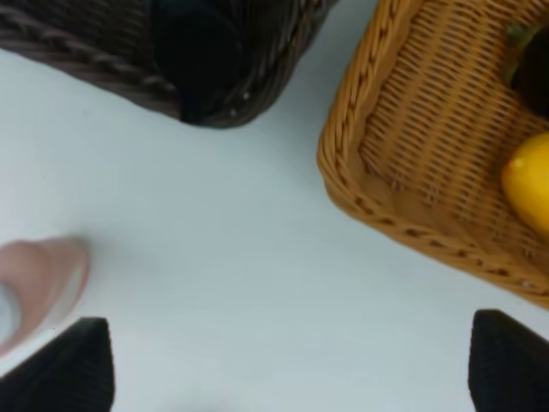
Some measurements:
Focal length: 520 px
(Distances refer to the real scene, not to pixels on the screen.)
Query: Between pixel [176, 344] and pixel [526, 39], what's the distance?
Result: 28.0 cm
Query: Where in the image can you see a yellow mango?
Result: [527, 180]
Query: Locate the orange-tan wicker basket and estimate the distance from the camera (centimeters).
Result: [412, 129], 32.5 cm
